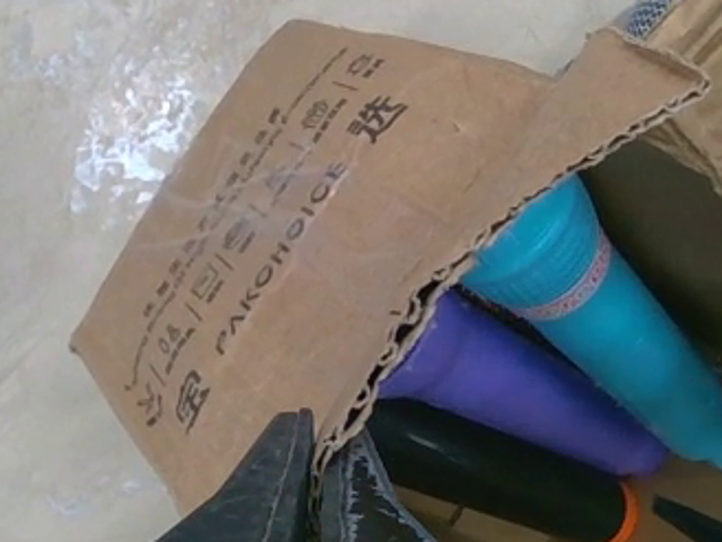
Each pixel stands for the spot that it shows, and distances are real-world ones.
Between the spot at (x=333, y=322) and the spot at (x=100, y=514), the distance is 13.3 in.
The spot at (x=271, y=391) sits 6.7 in from the camera.
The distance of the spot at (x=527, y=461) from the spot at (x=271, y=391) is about 8.1 in.
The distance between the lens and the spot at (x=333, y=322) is 6.5 in.
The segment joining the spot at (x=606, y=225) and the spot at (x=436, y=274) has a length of 6.1 in.
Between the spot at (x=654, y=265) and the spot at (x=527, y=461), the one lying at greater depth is the spot at (x=527, y=461).
